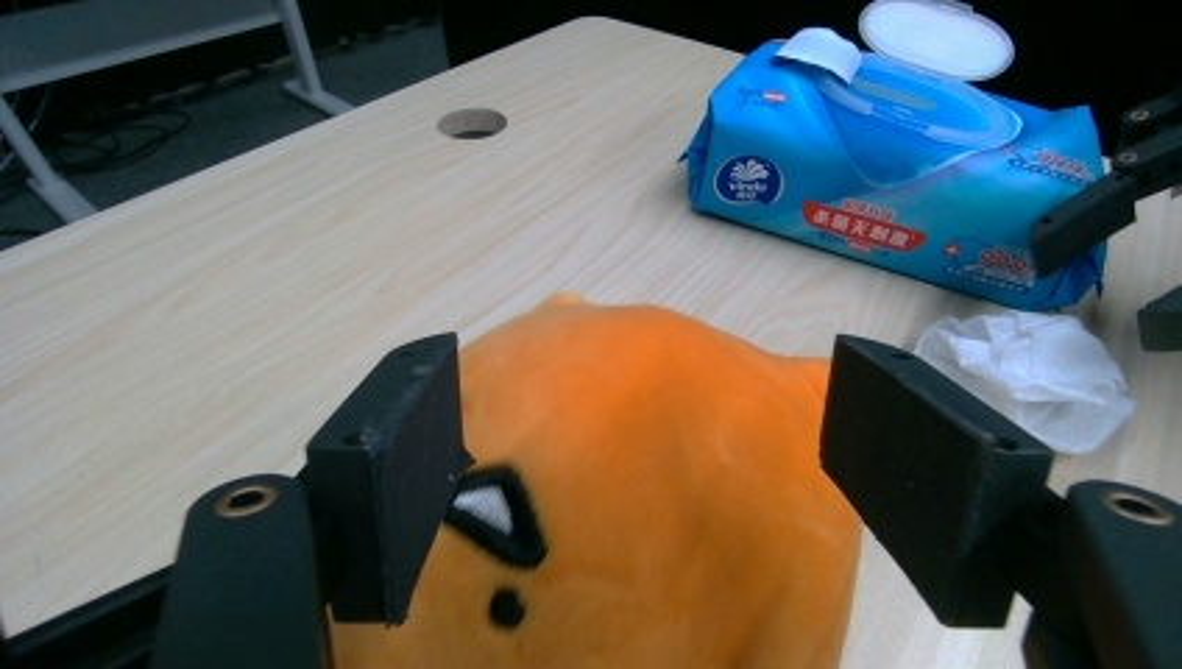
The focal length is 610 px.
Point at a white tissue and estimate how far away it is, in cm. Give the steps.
Location: (1027, 360)
Edge pixels: (968, 318), (1119, 422)
Size in the image = sqrt((1119 - 968)^2 + (422 - 318)^2) = 183 px
Actual size ≈ 6.8 cm
Distance from the camera = focal length * actual size / size in the image = 610 * 6.8 / 183 = 22.7 cm
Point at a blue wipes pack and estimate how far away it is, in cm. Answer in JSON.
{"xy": [854, 154], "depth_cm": 29.5}
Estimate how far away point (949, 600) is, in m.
0.072
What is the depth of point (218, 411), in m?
0.250
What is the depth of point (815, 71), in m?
0.318
